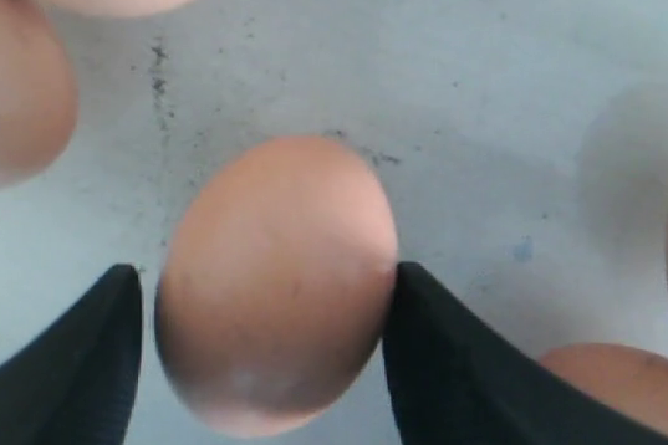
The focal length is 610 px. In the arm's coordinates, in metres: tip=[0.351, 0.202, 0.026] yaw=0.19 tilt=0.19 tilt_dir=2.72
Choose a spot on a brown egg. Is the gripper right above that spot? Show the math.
Brown egg: at (276, 285)
Going straight down, the gripper lands at: (265, 307)
Error right in the image ≈ 0.004 m
Error up in the image ≈ 0.014 m
Image right, in the arm's axes = (cos(yaw), sin(yaw)) = (cos(0.19), sin(0.19)) = (0.982, 0.189)
Image up, in the arm's axes = (-sin(yaw), cos(yaw)) = (-0.189, 0.982)
Move = error right × image right + error up × image up = 0.004 × (0.982, 0.189) + 0.014 × (-0.189, 0.982) = (0.001, 0.015) m
New position = tip + move = (0.351, 0.202) + (0.001, 0.015) = (0.352, 0.217) m
Length of the move = √(0.001² + 0.015²) = 0.015 m
Lined up (within 0.02 m)? 0.015 < 0.02, so yes
